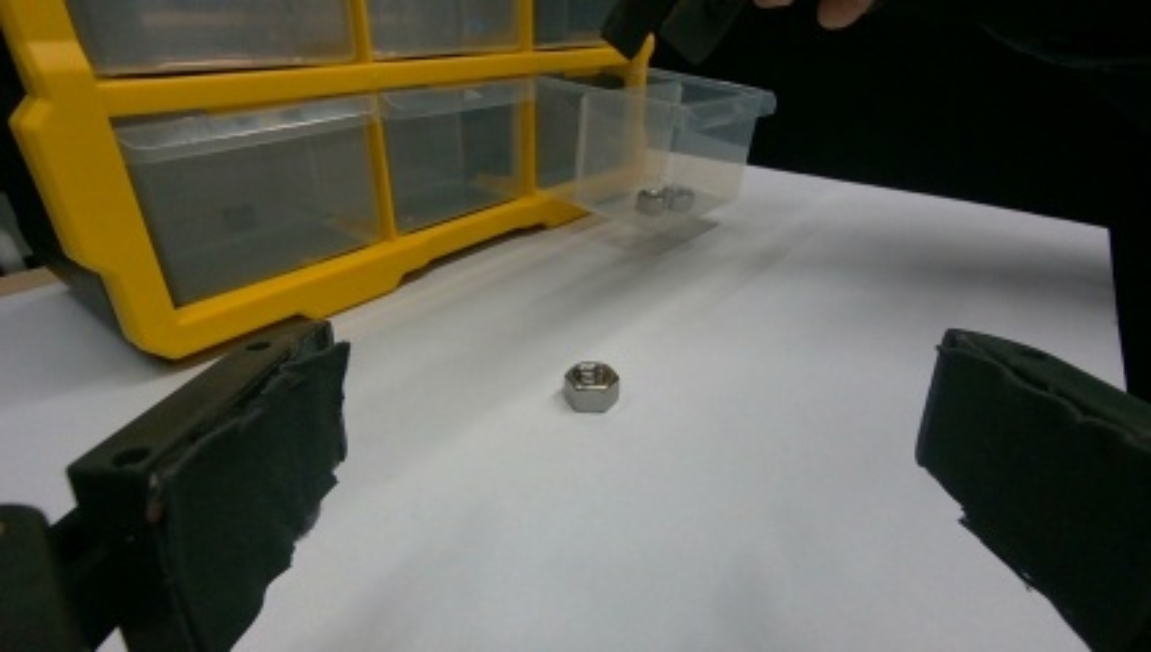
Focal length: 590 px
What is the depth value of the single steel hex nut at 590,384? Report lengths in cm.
24.6 cm
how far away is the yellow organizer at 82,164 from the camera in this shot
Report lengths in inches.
8.4 in
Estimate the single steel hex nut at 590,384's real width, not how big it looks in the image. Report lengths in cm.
2.2 cm
